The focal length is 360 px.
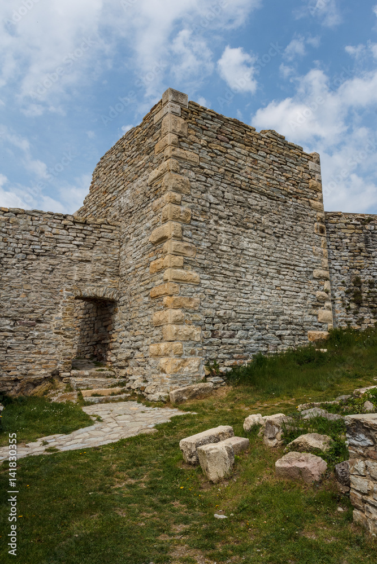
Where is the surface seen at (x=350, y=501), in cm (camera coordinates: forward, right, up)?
(270, 120, -163)

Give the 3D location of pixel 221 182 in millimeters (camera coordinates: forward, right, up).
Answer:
(8297, 759, 2272)

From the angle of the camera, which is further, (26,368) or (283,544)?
(26,368)

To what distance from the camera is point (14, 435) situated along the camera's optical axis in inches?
196

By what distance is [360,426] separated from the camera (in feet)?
8.41

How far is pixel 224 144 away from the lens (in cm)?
858

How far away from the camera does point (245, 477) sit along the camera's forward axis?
331 centimetres

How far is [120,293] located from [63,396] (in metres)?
2.76

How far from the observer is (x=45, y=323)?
26.9ft

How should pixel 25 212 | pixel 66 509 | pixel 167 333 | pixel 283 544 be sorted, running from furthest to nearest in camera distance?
pixel 25 212 > pixel 167 333 > pixel 66 509 > pixel 283 544

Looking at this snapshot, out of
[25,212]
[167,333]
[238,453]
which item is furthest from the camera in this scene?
[25,212]

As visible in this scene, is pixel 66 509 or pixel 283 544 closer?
pixel 283 544

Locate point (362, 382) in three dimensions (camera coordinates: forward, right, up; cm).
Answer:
(626, 298, -173)

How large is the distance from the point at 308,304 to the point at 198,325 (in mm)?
3563

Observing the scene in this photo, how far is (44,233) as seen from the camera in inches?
336

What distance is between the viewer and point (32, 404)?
694 cm

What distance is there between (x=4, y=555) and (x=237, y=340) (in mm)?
5946

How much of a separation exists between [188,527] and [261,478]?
2.75 ft

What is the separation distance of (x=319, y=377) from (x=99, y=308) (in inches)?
232

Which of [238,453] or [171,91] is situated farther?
[171,91]

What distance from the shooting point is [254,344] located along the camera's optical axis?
26.5 ft

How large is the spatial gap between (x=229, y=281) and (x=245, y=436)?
416cm

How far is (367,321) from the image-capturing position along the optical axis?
10.6 metres
